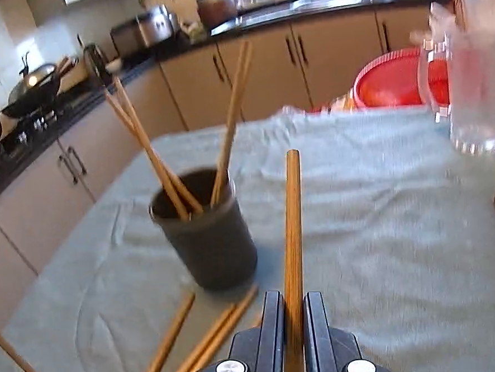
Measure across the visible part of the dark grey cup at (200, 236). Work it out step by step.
Real size ≈ 7.2 cm
Edge pixels: (177, 253), (239, 210)
Apparent size = √((239 − 177)² + (253 − 210)²) = 75 px
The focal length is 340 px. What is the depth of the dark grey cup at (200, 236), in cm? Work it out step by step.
Depth = focal length × real size / apparent size = 340 × 7.2 / 75 = 32.6 cm
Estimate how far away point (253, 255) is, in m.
0.350
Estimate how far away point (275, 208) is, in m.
0.422
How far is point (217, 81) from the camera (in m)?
1.582
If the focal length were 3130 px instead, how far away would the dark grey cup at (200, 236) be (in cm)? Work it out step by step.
Depth = focal length × real size / apparent size = 3130 × 7.2 / 75 = 300.5 cm
